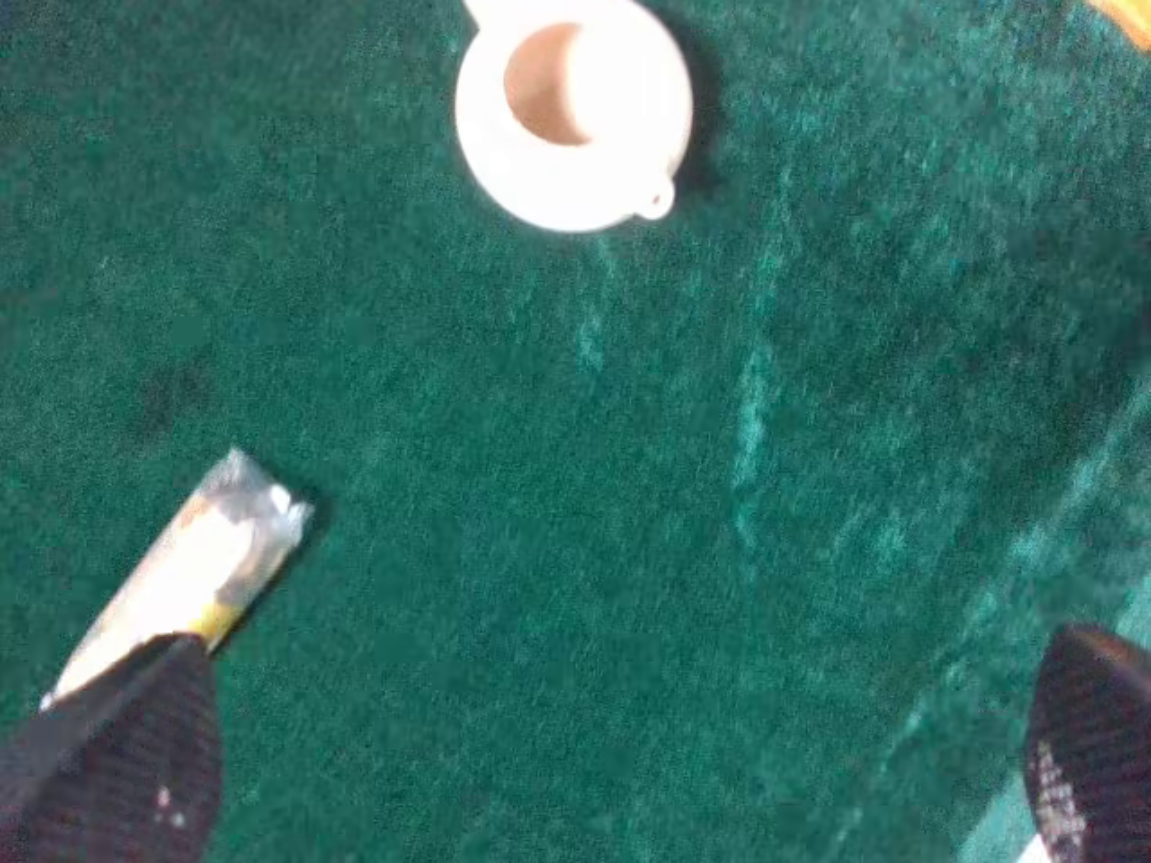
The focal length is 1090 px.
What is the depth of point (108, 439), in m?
0.412
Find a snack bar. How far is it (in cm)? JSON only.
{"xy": [178, 572], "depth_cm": 40.5}
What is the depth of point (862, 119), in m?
0.418
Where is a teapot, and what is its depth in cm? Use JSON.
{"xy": [572, 108], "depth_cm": 40.2}
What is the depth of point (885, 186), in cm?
41.7
